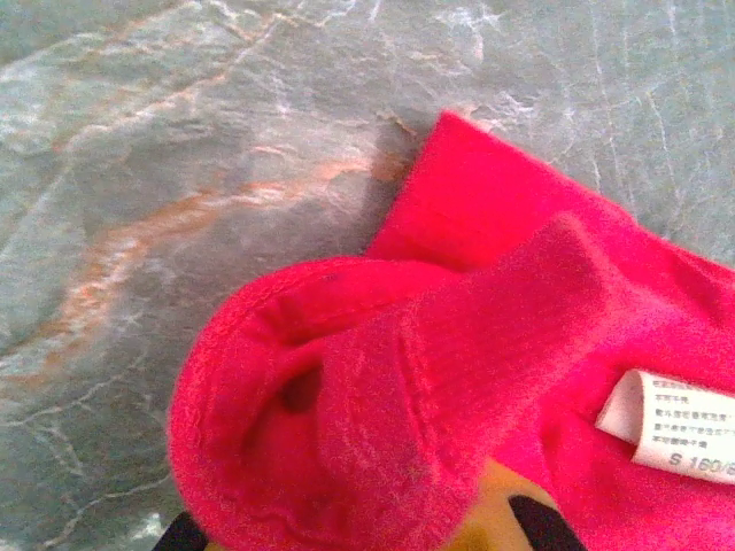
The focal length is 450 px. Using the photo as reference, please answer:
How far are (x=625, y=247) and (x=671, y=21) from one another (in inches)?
2.41

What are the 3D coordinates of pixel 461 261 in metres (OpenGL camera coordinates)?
(0.019, 0.003, -0.085)

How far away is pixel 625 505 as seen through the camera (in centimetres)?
9.2

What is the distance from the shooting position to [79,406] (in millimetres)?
75

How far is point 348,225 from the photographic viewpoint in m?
0.088

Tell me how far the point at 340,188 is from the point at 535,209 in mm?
38

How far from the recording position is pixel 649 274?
100mm

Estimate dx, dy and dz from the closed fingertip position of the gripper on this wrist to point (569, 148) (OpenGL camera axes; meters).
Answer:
(0.048, 0.065, -0.012)

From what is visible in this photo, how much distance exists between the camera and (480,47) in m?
0.092

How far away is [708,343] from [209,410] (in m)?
0.106

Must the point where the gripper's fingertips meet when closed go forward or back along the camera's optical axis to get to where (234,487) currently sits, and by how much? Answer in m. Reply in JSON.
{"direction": "back", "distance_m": 0.027}

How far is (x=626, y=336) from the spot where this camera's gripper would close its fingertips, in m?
0.061

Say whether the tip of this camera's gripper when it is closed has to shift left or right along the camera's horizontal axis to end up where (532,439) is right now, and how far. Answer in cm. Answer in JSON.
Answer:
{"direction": "right", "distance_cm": 3.4}

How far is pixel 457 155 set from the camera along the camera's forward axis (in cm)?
8.8

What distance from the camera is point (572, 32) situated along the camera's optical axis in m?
0.100

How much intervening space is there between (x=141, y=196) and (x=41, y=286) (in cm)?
2.1

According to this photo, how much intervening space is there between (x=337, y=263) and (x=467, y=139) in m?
0.037

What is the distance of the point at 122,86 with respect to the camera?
2.73 inches

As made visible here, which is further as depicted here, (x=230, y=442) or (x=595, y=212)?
(x=595, y=212)

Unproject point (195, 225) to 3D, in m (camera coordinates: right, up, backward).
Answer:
(-0.028, 0.009, -0.077)

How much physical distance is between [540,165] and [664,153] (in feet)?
0.173

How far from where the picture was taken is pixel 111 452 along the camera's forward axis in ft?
0.259

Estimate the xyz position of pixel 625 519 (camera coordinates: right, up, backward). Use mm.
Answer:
(54, -50, -92)

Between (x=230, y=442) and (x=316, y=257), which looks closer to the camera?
(x=230, y=442)

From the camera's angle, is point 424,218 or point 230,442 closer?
point 230,442
